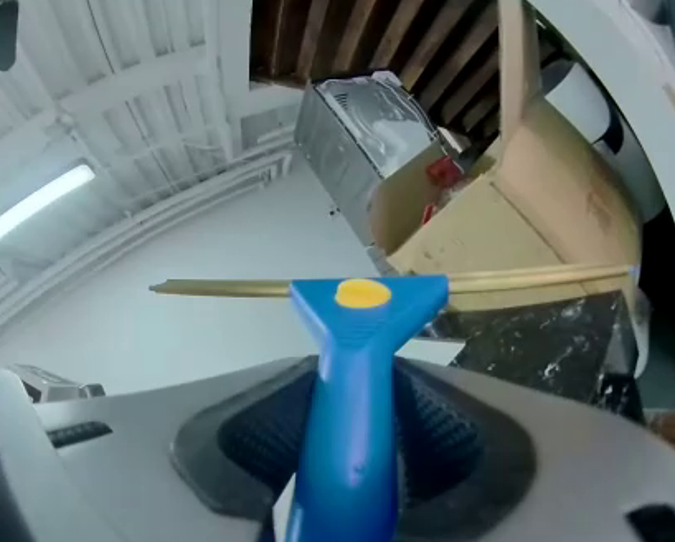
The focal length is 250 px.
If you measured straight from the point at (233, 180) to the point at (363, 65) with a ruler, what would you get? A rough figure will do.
Estimated: 1.68 m.

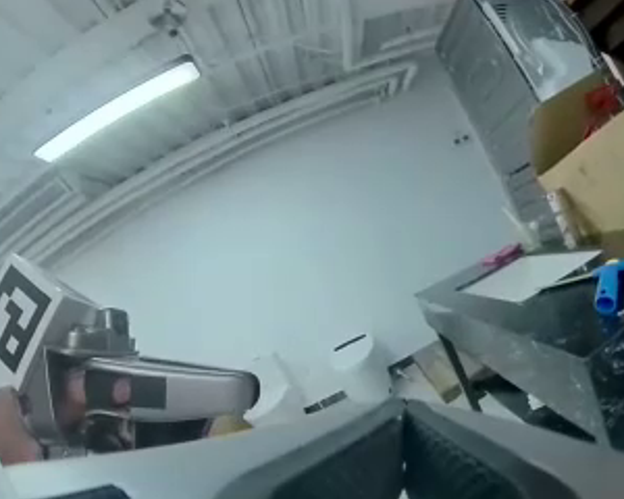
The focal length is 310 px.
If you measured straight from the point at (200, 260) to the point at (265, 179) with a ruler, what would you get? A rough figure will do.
Estimated: 0.94 m.

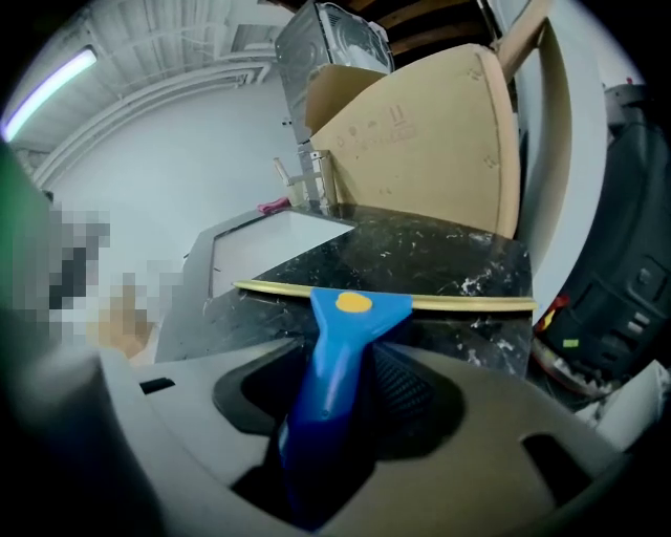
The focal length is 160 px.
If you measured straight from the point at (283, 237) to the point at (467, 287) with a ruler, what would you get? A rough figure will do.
Estimated: 0.34 m.

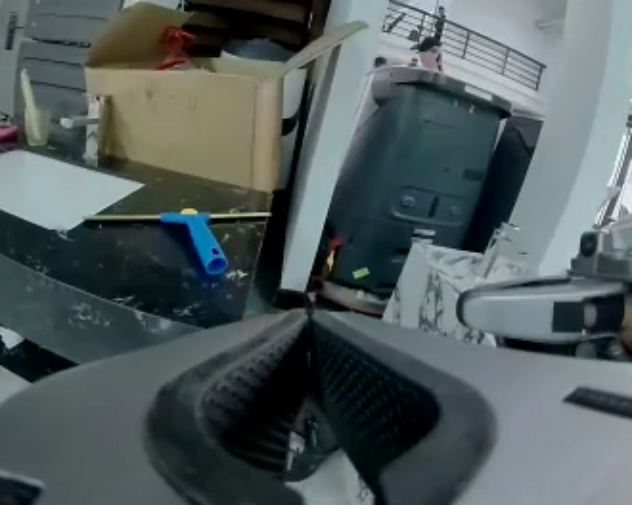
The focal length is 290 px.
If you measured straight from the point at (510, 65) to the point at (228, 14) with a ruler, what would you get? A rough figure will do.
Estimated: 6.26 m.

